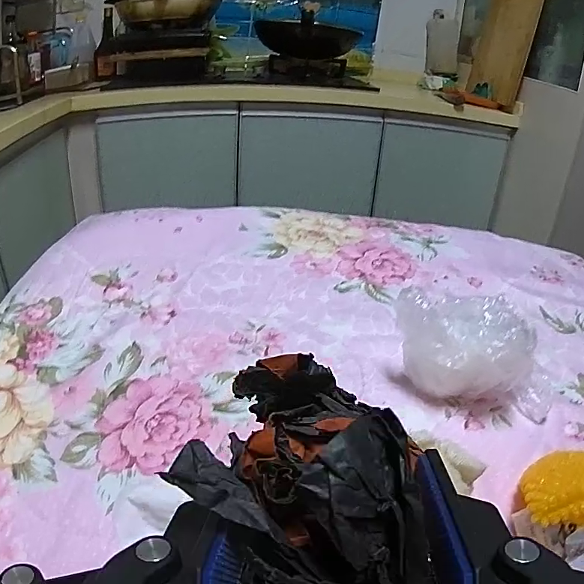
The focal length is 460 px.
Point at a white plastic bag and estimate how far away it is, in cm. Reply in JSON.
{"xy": [468, 348], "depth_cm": 27.6}
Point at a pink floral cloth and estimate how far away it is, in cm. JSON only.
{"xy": [110, 358], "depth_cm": 30.5}
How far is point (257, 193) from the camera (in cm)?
112.9
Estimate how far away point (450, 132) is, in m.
1.102
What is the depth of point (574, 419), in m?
0.307
